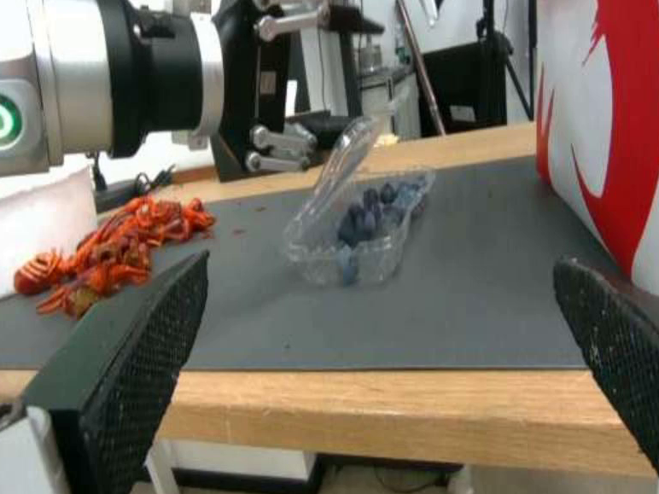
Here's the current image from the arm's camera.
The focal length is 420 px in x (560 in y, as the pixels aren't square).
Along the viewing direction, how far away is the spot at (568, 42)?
286 millimeters
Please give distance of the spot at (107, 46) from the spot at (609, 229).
296 millimeters
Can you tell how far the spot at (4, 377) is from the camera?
330 millimeters
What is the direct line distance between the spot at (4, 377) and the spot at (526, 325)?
383 millimeters
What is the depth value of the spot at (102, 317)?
93 millimeters
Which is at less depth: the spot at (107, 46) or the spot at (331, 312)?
the spot at (107, 46)
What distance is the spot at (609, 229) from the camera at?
256 millimeters
